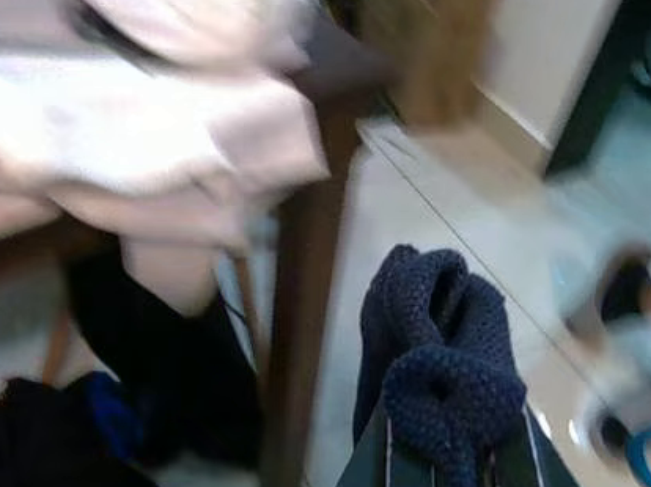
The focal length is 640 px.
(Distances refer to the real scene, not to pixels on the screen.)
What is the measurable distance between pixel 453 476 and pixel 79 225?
0.294 meters

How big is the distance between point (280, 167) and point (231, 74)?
0.051 m

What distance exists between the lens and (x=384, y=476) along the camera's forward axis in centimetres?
7.6

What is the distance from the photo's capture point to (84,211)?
0.993 ft

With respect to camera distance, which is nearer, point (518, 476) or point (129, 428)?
point (518, 476)

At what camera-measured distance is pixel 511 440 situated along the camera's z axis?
0.257ft

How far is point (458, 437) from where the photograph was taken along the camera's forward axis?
7.6cm

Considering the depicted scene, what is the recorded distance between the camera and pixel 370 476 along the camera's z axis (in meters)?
0.078

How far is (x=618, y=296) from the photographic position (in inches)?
41.14

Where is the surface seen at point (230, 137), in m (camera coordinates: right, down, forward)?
(-0.044, -0.050, 0.316)

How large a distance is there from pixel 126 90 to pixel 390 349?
0.243 m

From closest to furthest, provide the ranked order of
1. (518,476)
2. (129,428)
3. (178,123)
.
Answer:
(518,476) < (178,123) < (129,428)

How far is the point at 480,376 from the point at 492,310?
0.069ft

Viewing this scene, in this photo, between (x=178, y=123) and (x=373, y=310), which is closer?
(x=373, y=310)

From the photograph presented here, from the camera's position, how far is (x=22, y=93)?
0.947ft

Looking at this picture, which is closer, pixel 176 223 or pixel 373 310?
pixel 373 310

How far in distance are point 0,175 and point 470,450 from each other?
0.261m

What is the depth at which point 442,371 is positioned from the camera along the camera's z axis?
8.0 cm

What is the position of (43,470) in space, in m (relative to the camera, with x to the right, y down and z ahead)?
(-0.402, 0.327, 0.949)

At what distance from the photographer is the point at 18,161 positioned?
0.271 m

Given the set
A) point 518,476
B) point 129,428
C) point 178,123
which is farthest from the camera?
point 129,428

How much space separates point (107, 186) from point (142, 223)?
36 mm

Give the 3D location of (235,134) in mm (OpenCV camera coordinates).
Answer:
(-42, -52, 318)
